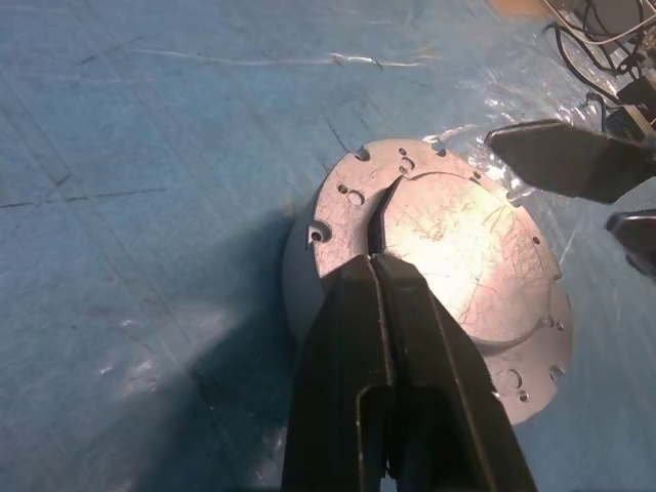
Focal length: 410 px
Tell me the distance from the viewpoint to the spot at pixel x=147, y=245.
A) 0.523 m B) 0.111 m C) 0.051 m D) 0.241 m
B
Quick check: how far is the spot at pixel x=15, y=85 from the spot at pixel x=350, y=21?
A) 0.134 m B) 0.198 m
B
camera to the spot at pixel x=62, y=230 distance pls
A) 0.166 m B) 0.101 m
B
What's the distance from my viewpoint to the spot at pixel x=15, y=85?
A) 0.187 m B) 0.519 m C) 0.112 m D) 0.312 m
C
how far away is the spot at pixel x=341, y=235 from the camera in this shot
A) 0.043 m B) 0.070 m C) 0.112 m
C
For my depth test, please say which of the spot at pixel x=533, y=454 and the spot at pixel x=350, y=21 is the farther object.
A) the spot at pixel x=533, y=454 B) the spot at pixel x=350, y=21
B
Work out how far the spot at pixel x=62, y=230 is from the spot at pixel x=533, y=454.
A) 0.345 m B) 0.181 m
B
How far does the camera sit from the spot at pixel x=406, y=94?
A) 0.132 m B) 0.071 m C) 0.246 m D) 0.458 m
C
